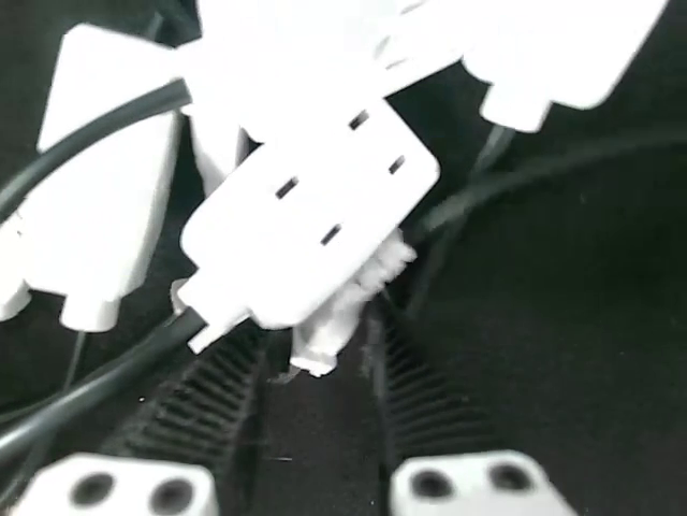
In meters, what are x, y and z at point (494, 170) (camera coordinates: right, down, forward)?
(0.037, -0.019, 0.117)

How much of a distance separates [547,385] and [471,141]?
0.073 metres

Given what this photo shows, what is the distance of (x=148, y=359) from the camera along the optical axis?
96 mm

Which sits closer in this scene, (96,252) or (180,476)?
(180,476)

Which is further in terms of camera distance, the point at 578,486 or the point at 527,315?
the point at 578,486

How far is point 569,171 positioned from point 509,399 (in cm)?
6.7

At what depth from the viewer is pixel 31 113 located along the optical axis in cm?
12.4

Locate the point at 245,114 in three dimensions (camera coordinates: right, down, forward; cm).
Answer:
(-1.8, -2.6, 9.3)

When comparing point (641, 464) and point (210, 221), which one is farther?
point (641, 464)

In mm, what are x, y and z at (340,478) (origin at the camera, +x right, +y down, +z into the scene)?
(1, 75, 161)

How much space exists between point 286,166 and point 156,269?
6.4 cm

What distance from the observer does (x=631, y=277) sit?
0.406ft

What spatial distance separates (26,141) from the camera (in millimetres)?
127

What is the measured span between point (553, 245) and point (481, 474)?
0.067 meters

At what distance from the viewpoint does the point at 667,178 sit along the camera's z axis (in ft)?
0.372

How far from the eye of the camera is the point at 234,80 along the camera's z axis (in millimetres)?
91

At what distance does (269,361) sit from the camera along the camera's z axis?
110 millimetres

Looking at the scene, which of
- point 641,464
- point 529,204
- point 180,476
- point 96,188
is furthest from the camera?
point 641,464

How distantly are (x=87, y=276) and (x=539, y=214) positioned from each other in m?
0.103

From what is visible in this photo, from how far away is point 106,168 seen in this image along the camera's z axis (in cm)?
9.5

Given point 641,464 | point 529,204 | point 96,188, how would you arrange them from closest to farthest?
point 96,188, point 529,204, point 641,464

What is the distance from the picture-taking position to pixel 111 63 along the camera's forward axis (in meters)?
0.094

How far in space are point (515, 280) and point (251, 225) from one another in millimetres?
72
